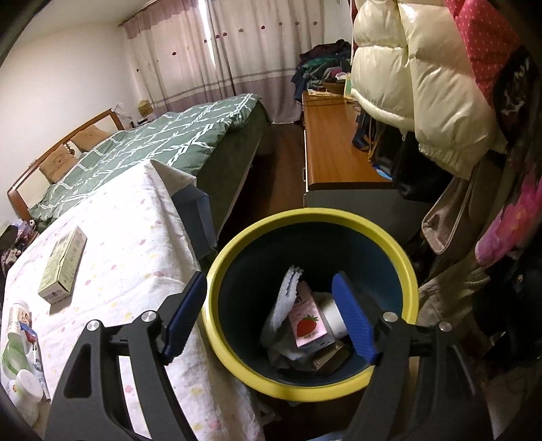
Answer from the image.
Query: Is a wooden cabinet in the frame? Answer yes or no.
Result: Yes.
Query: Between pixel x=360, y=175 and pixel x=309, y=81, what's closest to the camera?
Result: Pixel x=360, y=175.
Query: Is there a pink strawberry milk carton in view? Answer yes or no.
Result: Yes.
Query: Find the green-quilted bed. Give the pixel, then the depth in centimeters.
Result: x=152, y=142, 126.2 cm
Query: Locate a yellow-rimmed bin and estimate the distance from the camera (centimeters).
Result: x=390, y=244, 22.2 cm
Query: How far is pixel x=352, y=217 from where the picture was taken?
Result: About 26.4 cm.
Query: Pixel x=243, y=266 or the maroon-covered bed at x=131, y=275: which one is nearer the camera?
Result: Maroon-covered bed not found.
